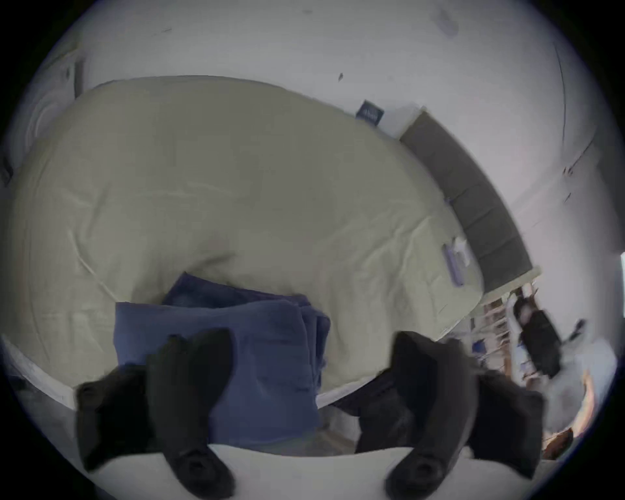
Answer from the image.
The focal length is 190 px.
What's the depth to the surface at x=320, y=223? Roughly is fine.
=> 32 cm
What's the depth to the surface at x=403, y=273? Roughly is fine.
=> 38 cm
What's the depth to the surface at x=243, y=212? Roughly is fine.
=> 26 cm
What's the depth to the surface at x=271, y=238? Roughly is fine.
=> 26 cm
